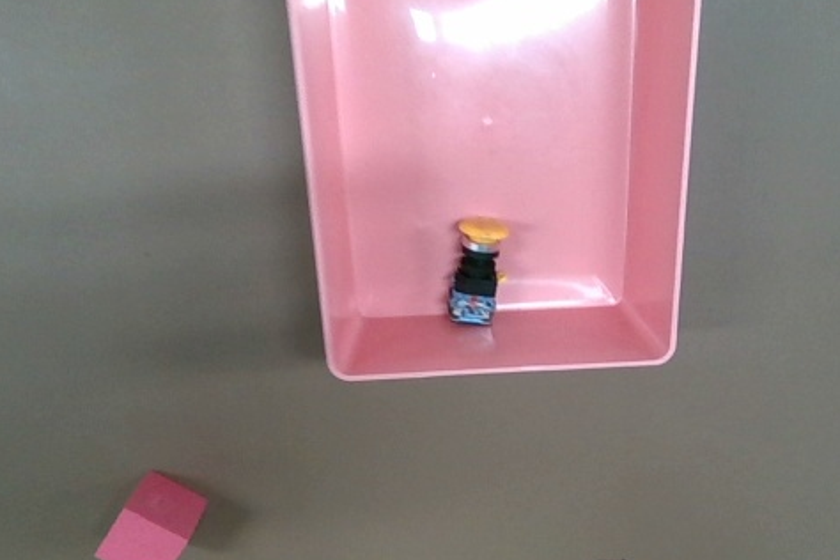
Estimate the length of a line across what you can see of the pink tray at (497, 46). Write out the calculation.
True size ≈ 24.0 cm
Edges: (303, 137), (688, 137)
Size in pixels = 688 - 303 = 385 px
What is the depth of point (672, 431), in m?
0.608
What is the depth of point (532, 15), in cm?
48.4
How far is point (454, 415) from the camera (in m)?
0.600
